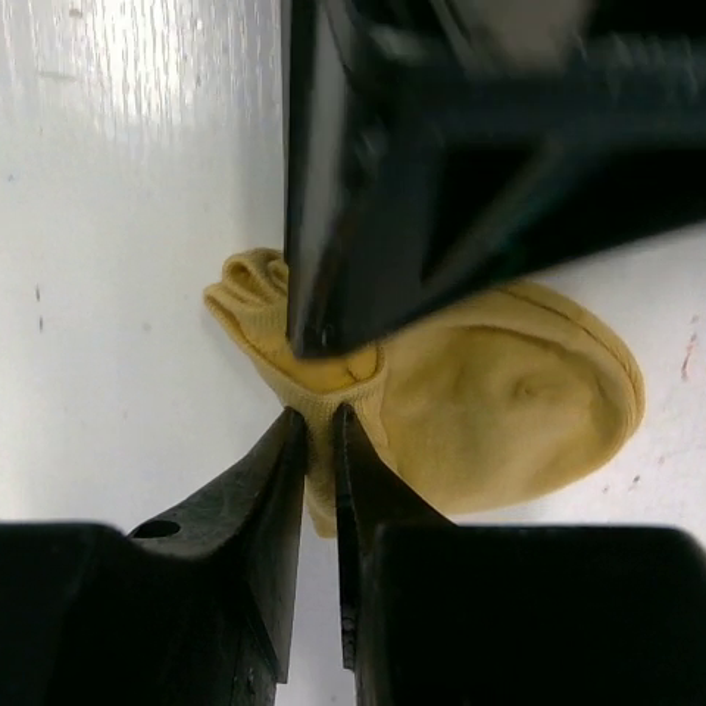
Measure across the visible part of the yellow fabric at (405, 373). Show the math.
Real size ≈ 8.7 cm
Opposite edges: (278, 395), (617, 337)
Size in the image = √((617 - 278)² + (395 - 337)²) = 344 px
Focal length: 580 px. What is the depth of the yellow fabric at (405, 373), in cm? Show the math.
Depth = focal length · real size / size in the image = 580 · 8.7 / 344 = 14.7 cm
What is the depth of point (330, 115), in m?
0.067
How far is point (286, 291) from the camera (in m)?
0.137
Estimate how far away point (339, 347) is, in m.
0.124
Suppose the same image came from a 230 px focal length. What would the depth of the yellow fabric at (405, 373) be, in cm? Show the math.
Depth = focal length · real size / size in the image = 230 · 8.7 / 344 = 5.8 cm
